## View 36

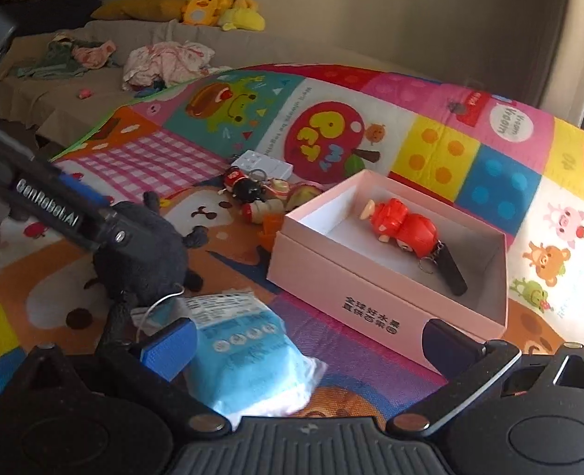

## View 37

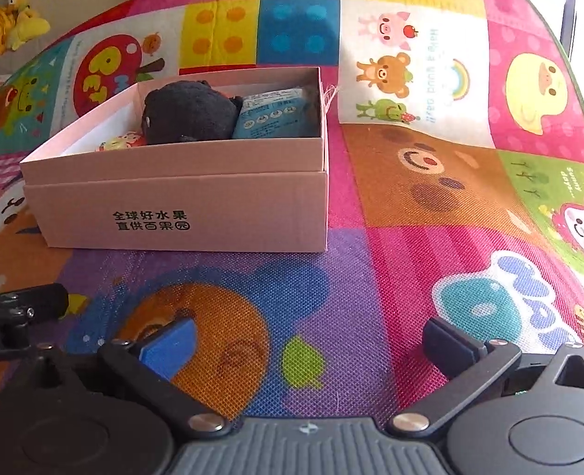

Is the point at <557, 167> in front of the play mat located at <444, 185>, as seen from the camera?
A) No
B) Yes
A
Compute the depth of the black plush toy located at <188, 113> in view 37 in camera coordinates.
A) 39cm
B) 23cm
B
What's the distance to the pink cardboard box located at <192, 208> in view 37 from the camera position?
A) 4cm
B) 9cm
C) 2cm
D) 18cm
D
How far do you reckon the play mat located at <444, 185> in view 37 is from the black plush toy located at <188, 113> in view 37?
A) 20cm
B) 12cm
A
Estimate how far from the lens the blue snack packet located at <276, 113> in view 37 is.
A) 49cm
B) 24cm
B
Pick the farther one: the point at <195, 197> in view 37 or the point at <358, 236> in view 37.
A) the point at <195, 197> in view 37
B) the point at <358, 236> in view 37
B
